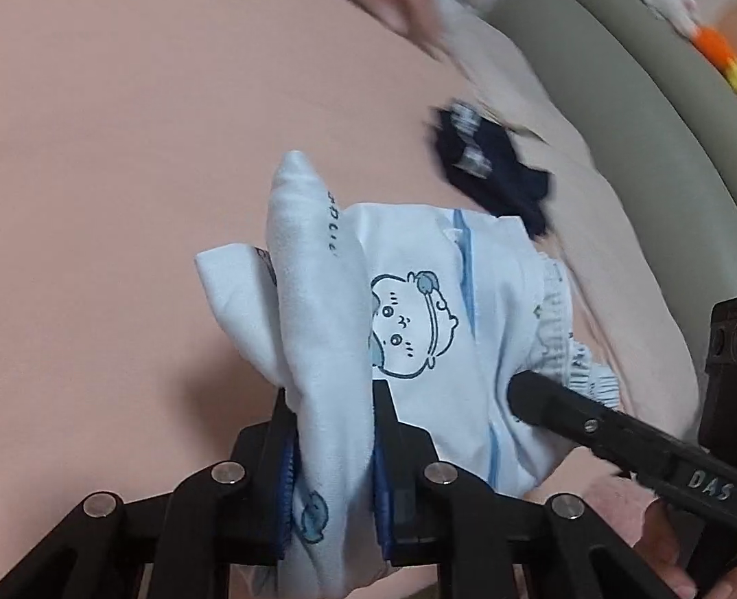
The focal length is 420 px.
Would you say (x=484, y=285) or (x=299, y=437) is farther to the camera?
(x=484, y=285)

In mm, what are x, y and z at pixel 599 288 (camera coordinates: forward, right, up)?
(622, 380, 14)

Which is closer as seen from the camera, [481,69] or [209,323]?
[209,323]

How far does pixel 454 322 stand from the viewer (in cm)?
13.7

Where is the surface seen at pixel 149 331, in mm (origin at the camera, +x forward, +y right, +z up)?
(184, -105, -16)

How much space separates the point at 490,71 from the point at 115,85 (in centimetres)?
86.4

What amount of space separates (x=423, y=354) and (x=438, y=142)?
43.2 centimetres

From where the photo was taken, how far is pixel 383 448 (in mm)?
84

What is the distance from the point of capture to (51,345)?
0.147m

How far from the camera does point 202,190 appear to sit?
0.785ft

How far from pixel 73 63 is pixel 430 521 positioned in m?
0.323

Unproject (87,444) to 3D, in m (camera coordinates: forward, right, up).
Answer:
(0.143, -0.117, -0.063)

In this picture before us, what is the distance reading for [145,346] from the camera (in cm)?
18.0

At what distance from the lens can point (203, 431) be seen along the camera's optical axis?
182 millimetres

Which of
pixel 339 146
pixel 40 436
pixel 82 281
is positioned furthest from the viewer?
pixel 339 146

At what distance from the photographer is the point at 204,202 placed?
0.778 feet

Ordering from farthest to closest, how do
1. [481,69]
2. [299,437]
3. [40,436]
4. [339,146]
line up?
1. [481,69]
2. [339,146]
3. [40,436]
4. [299,437]

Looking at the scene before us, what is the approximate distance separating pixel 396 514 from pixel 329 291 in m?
0.050

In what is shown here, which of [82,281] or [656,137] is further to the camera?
[656,137]

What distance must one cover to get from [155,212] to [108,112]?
8.4 centimetres

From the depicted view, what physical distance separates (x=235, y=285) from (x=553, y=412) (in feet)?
0.360

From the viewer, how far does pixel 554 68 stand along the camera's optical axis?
3.569 ft

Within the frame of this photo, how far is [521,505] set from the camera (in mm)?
68
